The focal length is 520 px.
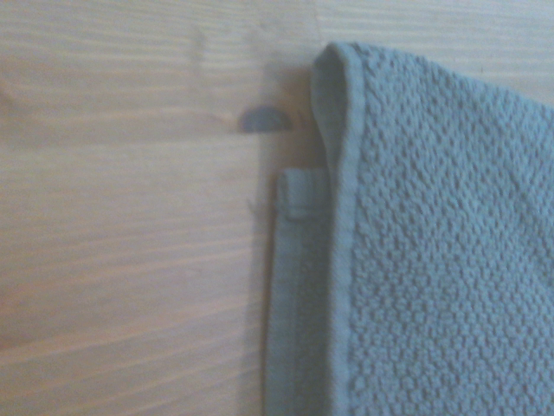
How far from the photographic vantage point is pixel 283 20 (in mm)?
174

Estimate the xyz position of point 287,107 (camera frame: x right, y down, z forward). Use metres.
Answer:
(0.004, -0.035, 0.170)

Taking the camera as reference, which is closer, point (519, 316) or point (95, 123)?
point (95, 123)

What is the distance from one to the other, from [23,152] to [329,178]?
0.281 feet

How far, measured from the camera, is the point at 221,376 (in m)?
0.147

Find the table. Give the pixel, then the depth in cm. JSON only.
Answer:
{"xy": [130, 243], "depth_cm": 13.9}

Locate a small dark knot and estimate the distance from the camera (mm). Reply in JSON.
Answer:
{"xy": [264, 119], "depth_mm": 165}

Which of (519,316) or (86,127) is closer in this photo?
(86,127)

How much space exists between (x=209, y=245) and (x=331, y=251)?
3.5cm

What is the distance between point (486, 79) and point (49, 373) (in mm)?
199

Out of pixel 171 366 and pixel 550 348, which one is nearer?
pixel 171 366

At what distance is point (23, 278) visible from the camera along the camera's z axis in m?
0.125

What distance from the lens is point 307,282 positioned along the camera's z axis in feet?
0.515

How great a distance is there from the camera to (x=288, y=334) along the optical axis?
15.4 cm

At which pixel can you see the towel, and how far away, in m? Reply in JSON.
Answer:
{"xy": [433, 243], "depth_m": 0.162}

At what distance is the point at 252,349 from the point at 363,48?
98mm

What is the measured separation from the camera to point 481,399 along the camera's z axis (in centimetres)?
16.4

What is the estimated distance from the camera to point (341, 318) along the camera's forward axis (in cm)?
14.7

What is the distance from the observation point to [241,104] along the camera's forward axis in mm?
162

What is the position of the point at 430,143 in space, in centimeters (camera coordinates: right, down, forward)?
(5.0, -2.3, 16.8)
